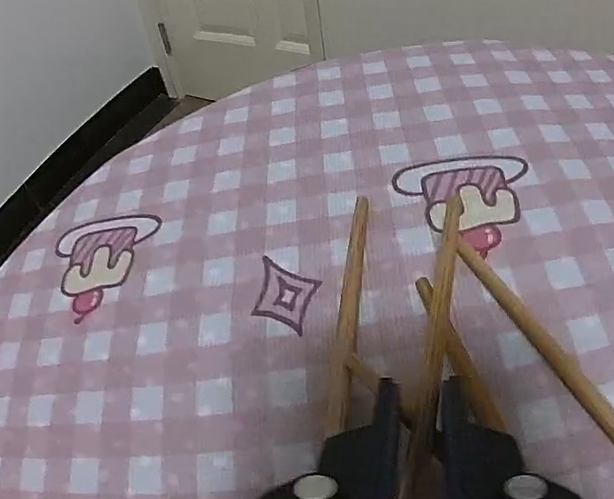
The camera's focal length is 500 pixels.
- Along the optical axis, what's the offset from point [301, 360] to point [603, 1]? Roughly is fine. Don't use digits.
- Fifteen centimetres
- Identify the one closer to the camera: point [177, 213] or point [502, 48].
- Point [177, 213]
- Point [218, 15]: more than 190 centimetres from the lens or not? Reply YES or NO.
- NO
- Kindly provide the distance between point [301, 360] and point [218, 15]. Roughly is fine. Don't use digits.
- One hundred thirty-one centimetres
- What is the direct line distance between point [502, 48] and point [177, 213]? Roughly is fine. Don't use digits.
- Nineteen centimetres
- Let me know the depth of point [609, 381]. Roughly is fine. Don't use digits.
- Thirteen centimetres
